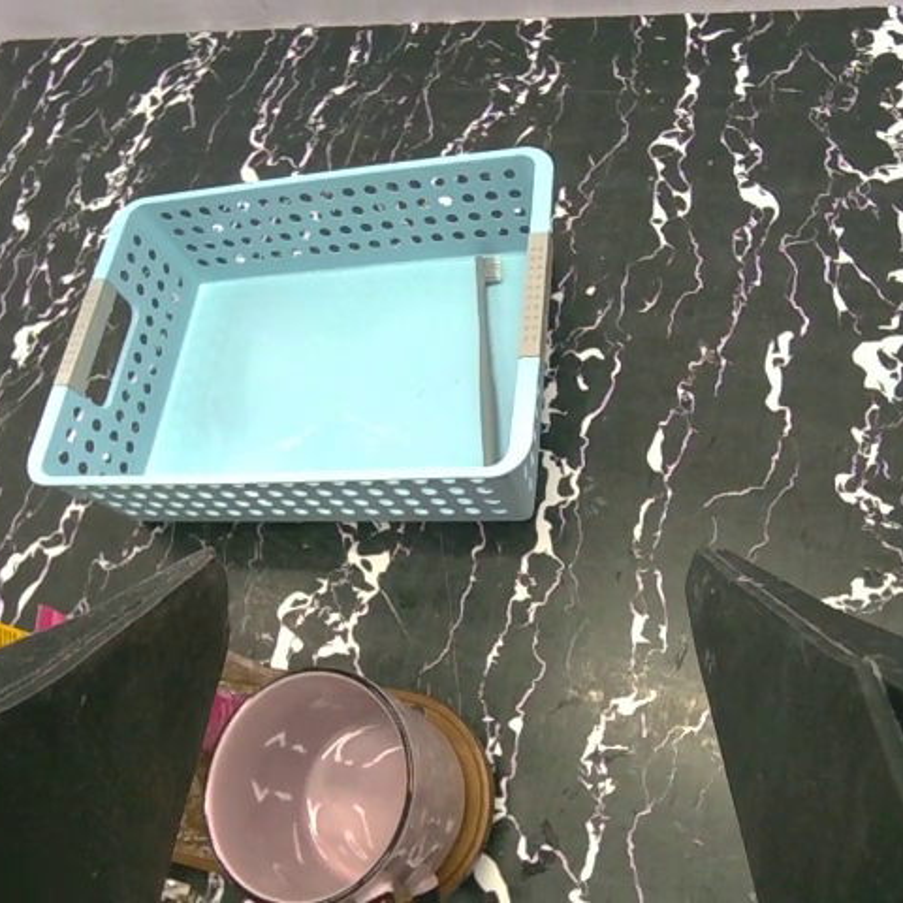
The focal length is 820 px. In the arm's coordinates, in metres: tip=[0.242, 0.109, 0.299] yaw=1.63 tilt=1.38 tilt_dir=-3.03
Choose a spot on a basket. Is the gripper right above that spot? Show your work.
Basket: at (322, 396)
Where the gripper would land: (624, 772)
Error right in the picture ≈ -0.171 m
Error up in the picture ≈ 0.239 m
Picture right, in the arm's axes = (cos(yaw), sin(yaw)) = (cos(1.63), sin(1.63)) = (-0.059, 0.998)
Picture up, in the arm's axes = (-sin(yaw), cos(yaw)) = (-0.998, -0.059)
Move = error right × picture right + error up × picture up = -0.171 × (-0.059, 0.998) + 0.239 × (-0.998, -0.059) = (-0.228, -0.185) m
Target = tip + move = (0.242, 0.109) + (-0.228, -0.185) = (0.014, -0.076) m
Length of the move = √((-0.228)² + (-0.185)²) = 0.294 m
Lined up (within 0.02 m)? 0.294 ≥ 0.02, so no
